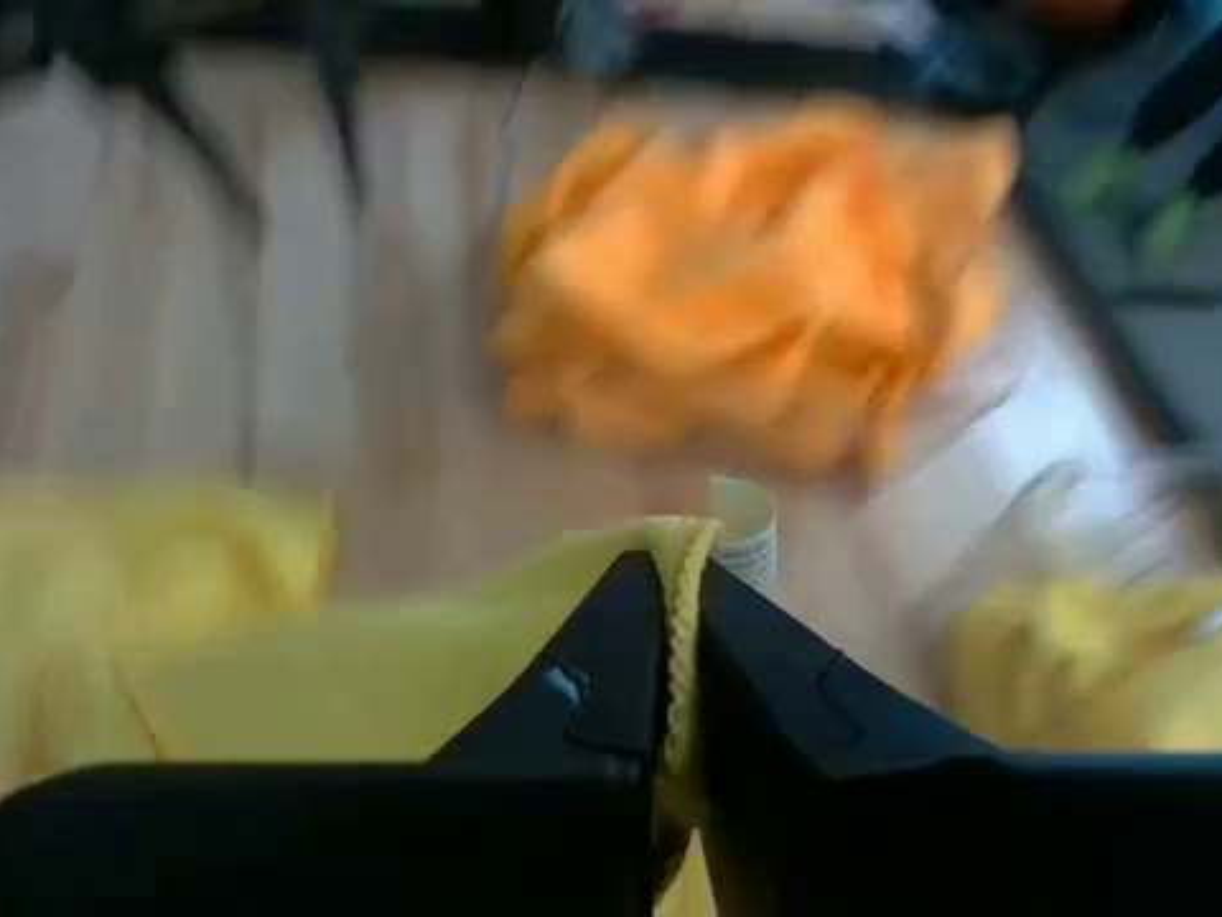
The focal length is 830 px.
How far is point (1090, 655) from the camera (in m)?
0.322
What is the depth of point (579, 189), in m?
0.403
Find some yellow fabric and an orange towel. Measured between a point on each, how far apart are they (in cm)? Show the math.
Yellow fabric: pixel (1210, 663), depth ~ 30.4 cm
Orange towel: pixel (747, 268), depth ~ 35.4 cm
Offset across the image ~ 22.6 cm
Depth offset = 35.4 - 30.4 = 5.0 cm
Straight-line distance = sqrt(offset across the image**2 + depth offset**2) = sqrt(22.6**2 + 5.0**2) = 23.1 cm
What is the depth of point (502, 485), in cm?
40.6
